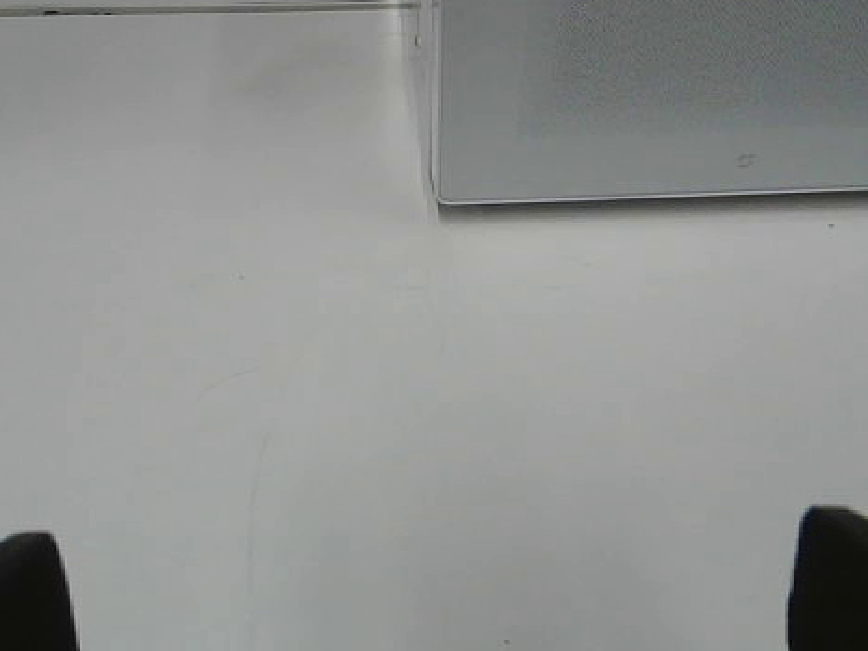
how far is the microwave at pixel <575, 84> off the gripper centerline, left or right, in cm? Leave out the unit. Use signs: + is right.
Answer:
8
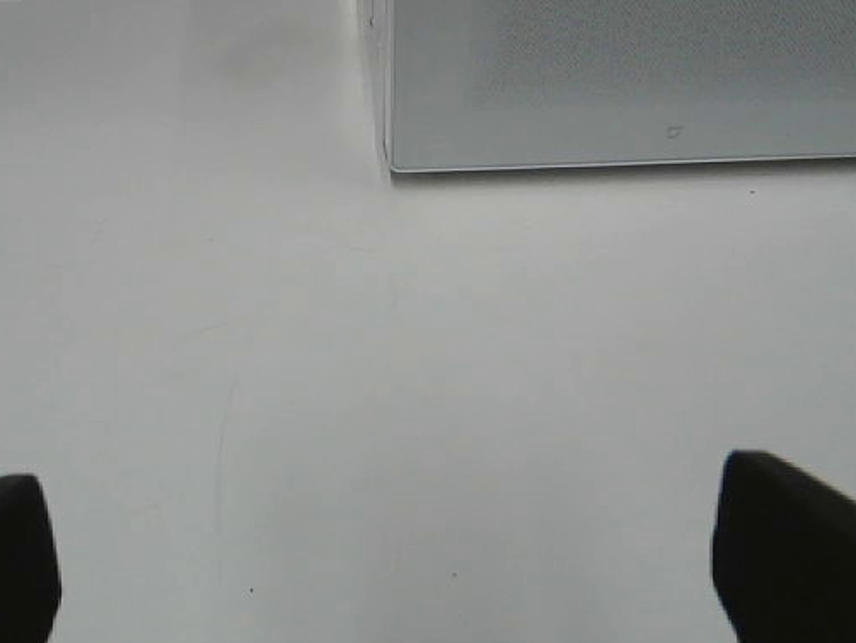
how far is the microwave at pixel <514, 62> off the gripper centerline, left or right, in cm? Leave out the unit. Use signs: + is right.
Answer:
8
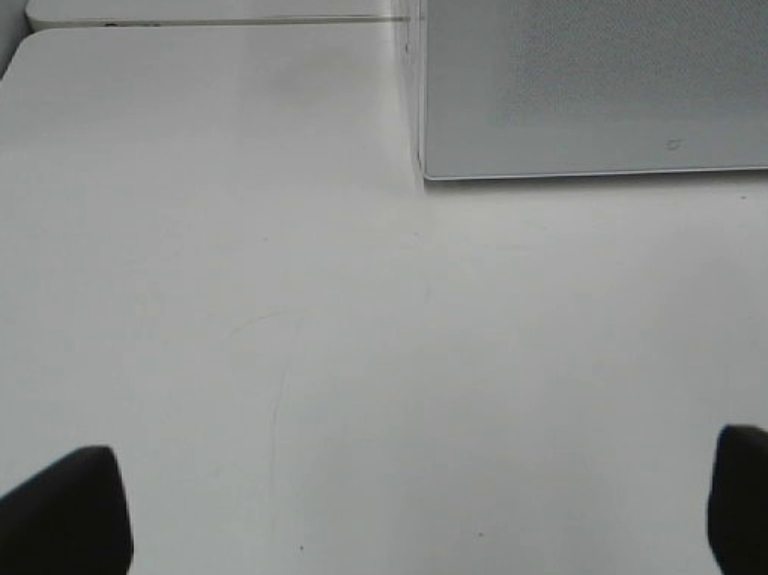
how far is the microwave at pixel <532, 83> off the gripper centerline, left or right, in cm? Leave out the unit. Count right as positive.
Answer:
8
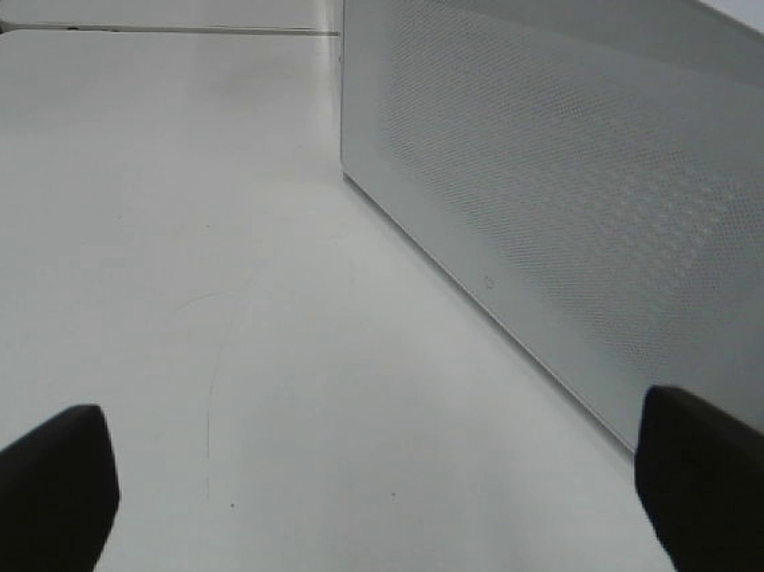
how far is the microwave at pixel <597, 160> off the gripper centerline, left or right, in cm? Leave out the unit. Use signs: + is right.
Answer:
11
